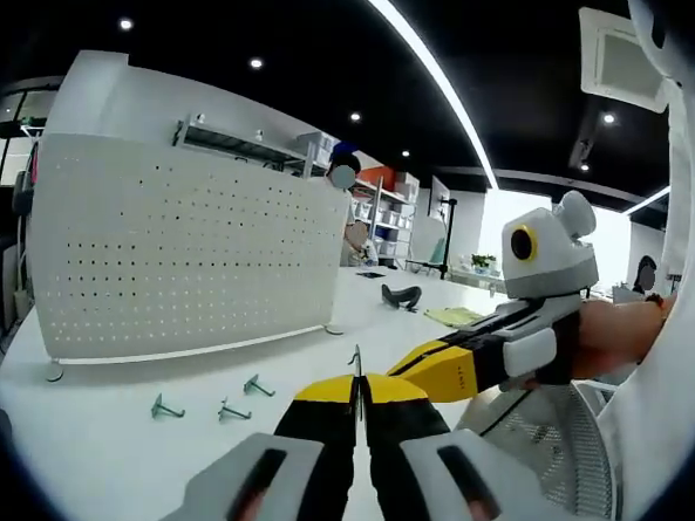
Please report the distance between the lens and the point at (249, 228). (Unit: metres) about 0.45 m
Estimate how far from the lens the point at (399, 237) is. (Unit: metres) about 4.97 m
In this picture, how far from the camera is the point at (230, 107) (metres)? about 2.34 m
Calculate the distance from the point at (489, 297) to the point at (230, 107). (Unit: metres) about 3.29 m
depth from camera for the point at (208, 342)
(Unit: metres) about 0.42 m
